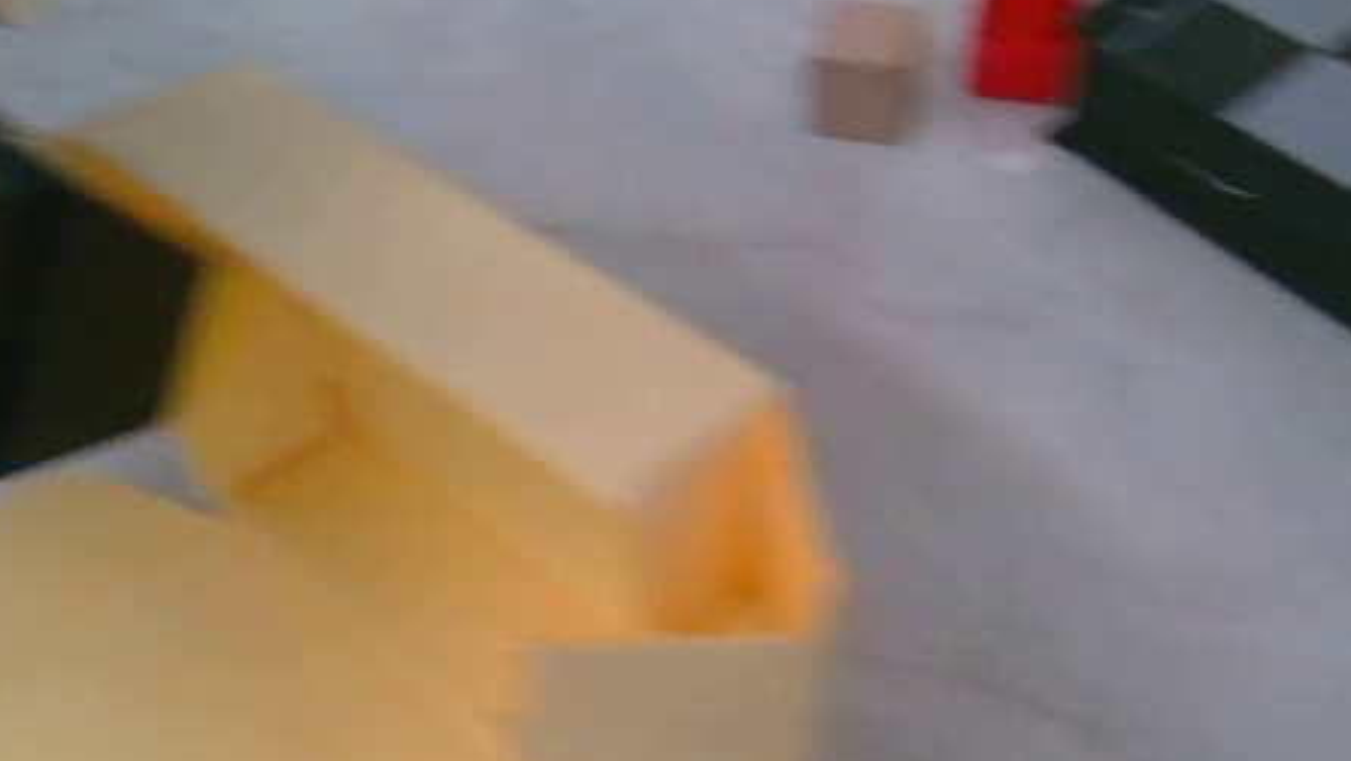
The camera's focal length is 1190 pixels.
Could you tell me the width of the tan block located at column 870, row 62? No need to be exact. 4 cm
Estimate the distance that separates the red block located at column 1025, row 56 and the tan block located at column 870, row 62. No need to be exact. The distance is about 5 cm.
